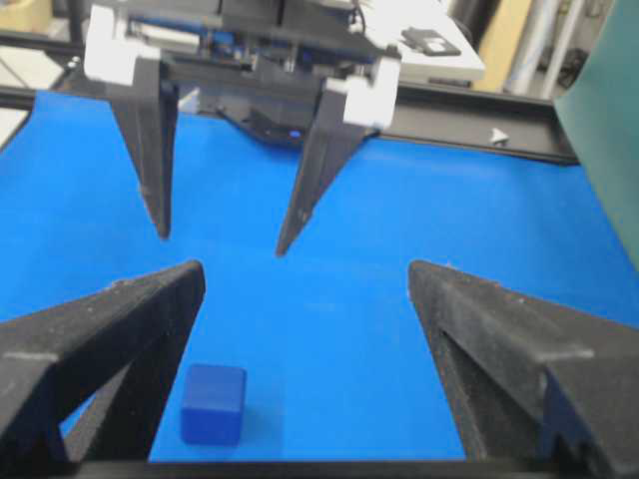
* **pixel (25,385) distance to camera:** 0.08 m.
* **distance camera to pixel (588,241):** 0.69 m.
* **pixel (224,439) depth estimate:** 0.43 m.
* **pixel (404,158) compared to pixel (464,54), nearer:** Pixel (404,158).
* **range to pixel (255,296):** 0.56 m.
* **dist pixel (410,57) to pixel (404,158):** 0.38 m.
* **pixel (410,57) depth value:** 1.09 m.
